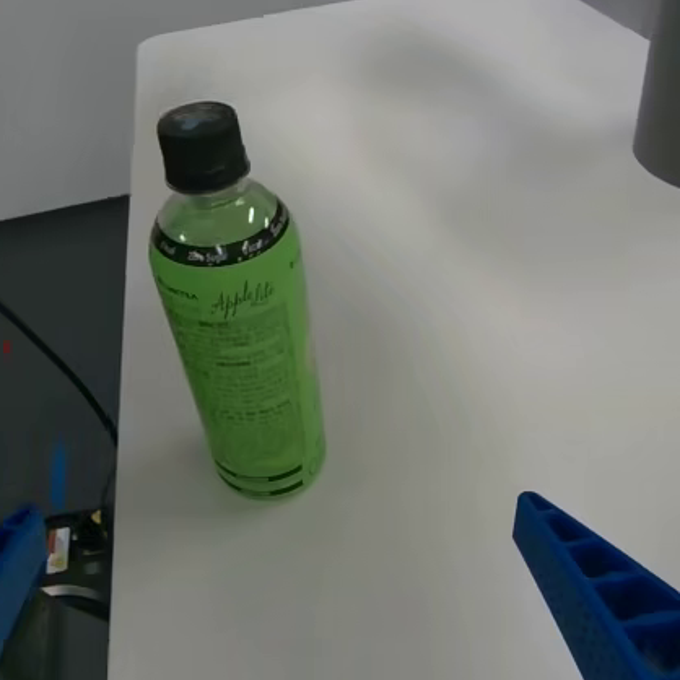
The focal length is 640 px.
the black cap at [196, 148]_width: 0.028 m
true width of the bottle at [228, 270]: 0.058 m
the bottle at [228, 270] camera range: 0.239 m
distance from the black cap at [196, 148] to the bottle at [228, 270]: 0.045 m
